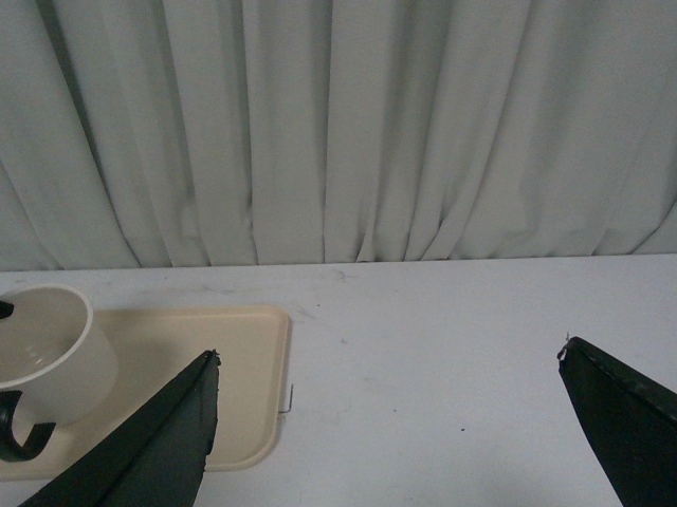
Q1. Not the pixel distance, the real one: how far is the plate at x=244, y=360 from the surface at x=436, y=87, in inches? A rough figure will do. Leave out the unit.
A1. 15

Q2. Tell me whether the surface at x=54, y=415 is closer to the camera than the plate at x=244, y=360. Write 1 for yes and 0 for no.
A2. 1

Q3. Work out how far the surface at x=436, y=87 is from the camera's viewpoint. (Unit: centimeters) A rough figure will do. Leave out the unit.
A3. 49

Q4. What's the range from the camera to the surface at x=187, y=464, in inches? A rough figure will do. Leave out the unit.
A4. 3

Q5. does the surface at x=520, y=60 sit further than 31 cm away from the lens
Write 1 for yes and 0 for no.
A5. 1

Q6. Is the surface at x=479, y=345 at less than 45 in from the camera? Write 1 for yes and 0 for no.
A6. 1

